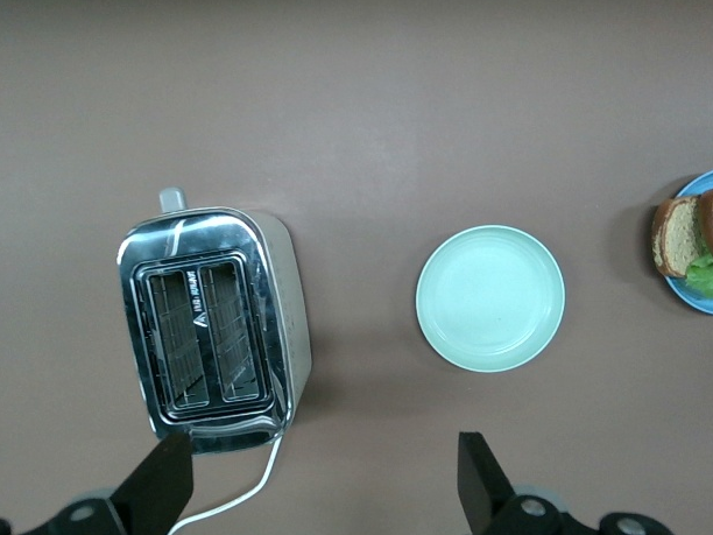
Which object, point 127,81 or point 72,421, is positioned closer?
point 127,81

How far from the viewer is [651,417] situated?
2.093 feet

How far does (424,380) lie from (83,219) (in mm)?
527

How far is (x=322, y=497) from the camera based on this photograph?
65.7 cm

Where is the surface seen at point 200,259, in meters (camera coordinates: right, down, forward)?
(-0.151, -0.008, 0.438)

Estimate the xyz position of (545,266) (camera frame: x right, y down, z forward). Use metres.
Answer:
(0.255, -0.002, 0.606)

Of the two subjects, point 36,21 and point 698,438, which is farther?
point 698,438

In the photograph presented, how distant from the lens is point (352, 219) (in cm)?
61.7

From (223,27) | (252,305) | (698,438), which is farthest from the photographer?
(698,438)

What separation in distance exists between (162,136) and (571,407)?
0.683 metres

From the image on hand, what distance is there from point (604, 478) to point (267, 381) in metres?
0.526

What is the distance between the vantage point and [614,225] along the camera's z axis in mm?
613

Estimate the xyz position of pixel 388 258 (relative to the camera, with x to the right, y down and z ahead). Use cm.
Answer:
(4.4, -1.3, 62.2)

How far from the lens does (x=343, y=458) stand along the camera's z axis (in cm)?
65.1

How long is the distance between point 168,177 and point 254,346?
1.001 feet

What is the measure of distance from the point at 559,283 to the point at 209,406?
1.515 feet

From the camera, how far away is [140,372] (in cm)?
45.0

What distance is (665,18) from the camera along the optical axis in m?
0.586

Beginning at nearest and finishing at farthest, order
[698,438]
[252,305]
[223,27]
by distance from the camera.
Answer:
1. [252,305]
2. [223,27]
3. [698,438]

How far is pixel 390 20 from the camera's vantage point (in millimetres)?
591

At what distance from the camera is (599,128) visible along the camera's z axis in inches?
23.66

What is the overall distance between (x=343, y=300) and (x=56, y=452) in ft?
1.579
